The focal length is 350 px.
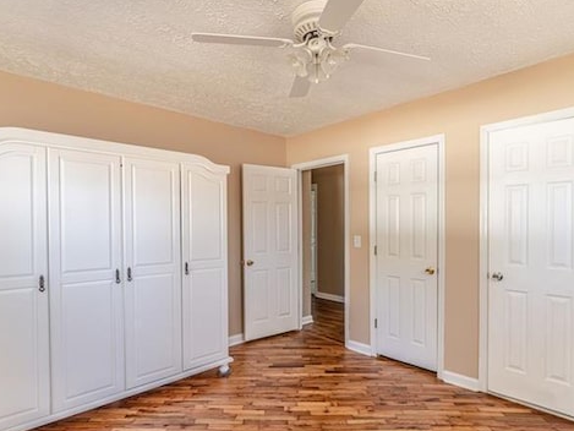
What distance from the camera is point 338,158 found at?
3870 mm

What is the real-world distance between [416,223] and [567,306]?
48.4 inches

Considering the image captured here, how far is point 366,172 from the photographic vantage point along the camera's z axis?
3613mm

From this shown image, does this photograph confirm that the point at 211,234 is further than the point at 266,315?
No

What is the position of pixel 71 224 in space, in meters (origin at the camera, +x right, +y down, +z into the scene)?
(-1.45, 0.06, 2.33)

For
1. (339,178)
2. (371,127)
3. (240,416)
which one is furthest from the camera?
(339,178)

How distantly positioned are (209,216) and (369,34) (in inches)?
73.0

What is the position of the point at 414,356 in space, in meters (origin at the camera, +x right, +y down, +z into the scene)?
(1.18, 1.31, 3.21)

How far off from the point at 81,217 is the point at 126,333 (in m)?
0.91

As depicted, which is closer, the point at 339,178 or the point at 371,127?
the point at 371,127

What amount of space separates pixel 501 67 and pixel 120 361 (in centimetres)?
351

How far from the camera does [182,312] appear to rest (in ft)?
9.44

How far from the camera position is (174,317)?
282 cm

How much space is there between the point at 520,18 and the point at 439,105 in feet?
3.59

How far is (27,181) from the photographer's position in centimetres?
216

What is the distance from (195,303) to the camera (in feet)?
9.71

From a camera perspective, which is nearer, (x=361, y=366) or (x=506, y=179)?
(x=506, y=179)

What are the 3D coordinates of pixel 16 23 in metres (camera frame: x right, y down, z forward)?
(-1.51, -1.07, 1.97)

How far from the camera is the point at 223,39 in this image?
5.49 ft

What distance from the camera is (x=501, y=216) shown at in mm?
2675

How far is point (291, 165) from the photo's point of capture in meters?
4.43

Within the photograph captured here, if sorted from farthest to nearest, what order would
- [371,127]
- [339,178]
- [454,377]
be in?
[339,178] → [371,127] → [454,377]

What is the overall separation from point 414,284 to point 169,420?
2.30 m
